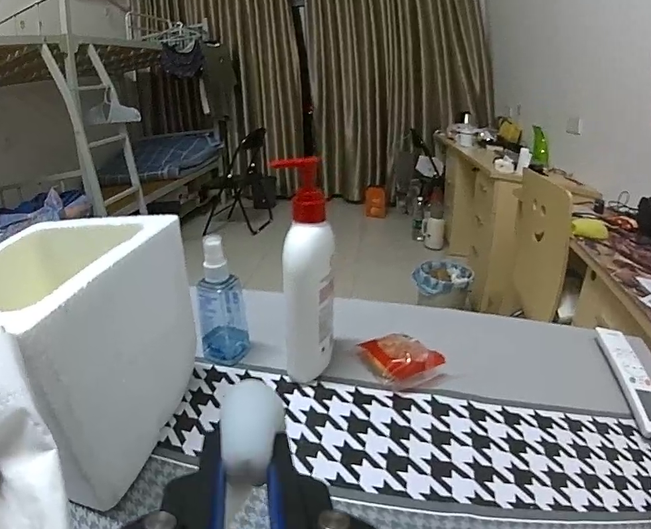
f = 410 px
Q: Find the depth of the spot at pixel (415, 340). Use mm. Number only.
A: 401
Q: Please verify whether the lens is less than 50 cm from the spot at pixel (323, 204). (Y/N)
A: Y
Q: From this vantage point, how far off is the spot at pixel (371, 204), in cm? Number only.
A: 338.4
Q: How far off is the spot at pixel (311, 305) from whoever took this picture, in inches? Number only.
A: 13.3
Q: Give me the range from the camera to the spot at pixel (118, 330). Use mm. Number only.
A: 232
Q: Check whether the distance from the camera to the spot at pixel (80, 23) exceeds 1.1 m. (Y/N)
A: Y
